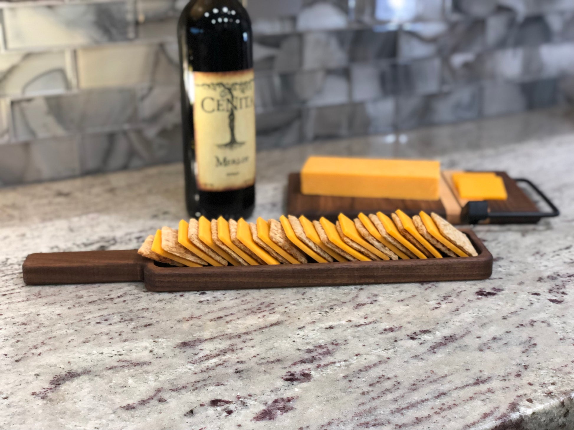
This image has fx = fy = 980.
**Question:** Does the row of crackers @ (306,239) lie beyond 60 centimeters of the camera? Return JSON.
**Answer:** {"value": true}

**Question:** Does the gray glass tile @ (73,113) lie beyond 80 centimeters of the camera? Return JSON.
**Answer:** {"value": true}

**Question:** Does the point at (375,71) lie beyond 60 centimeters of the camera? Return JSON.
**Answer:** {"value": true}

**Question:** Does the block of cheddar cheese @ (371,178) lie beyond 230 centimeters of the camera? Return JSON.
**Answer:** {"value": false}

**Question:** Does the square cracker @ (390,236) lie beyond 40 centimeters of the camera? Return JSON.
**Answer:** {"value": true}

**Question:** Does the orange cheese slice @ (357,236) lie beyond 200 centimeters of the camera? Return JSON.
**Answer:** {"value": false}

